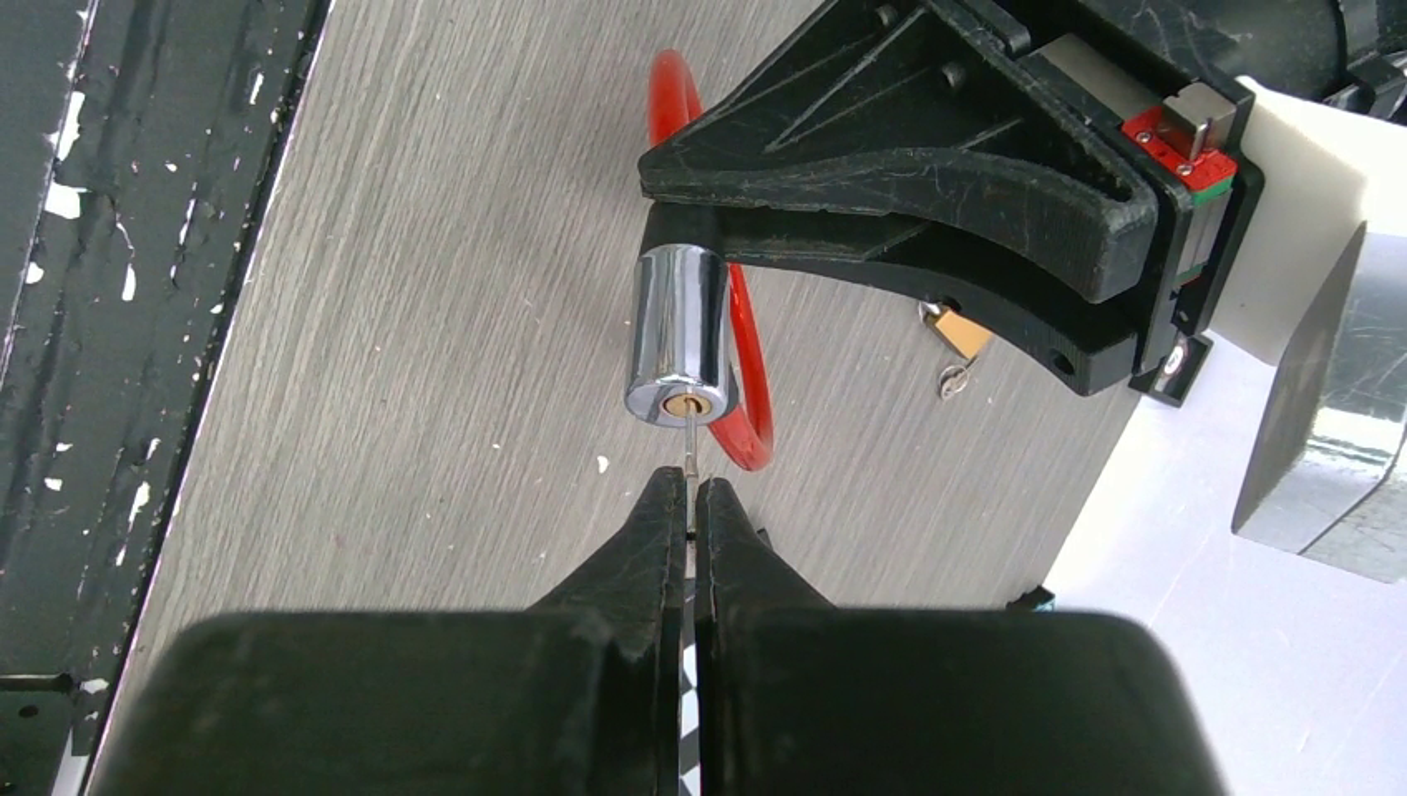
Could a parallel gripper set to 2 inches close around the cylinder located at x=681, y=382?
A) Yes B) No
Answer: A
